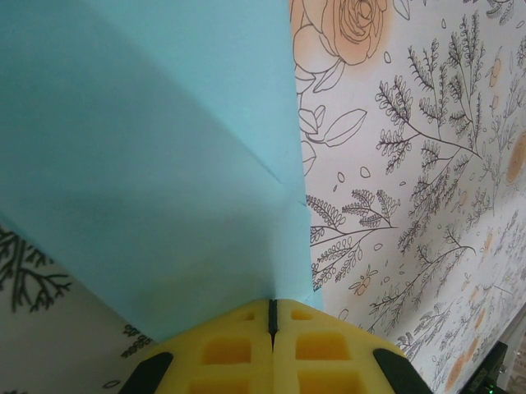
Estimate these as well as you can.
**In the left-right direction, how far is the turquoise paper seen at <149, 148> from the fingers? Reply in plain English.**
The horizontal offset in the image from the tool tip to the turquoise paper seen at <149, 148> is 0.9 in left.

